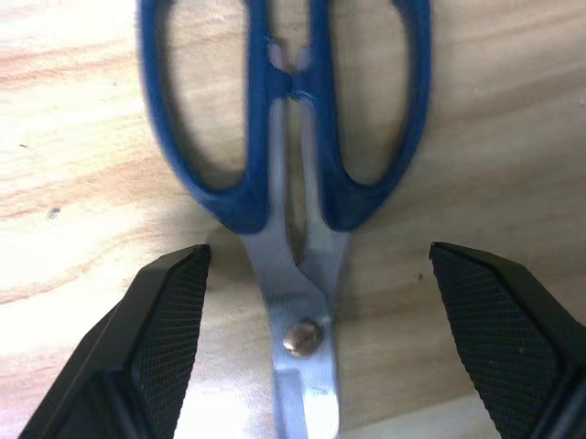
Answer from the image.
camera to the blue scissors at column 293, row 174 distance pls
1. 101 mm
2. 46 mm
1
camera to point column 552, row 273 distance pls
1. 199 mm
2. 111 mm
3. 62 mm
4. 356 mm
2
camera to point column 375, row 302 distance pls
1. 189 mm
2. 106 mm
2
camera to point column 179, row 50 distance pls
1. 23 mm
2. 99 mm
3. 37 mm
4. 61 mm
2
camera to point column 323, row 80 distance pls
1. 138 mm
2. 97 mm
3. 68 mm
2
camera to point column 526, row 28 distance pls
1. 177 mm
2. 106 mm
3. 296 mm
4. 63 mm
2
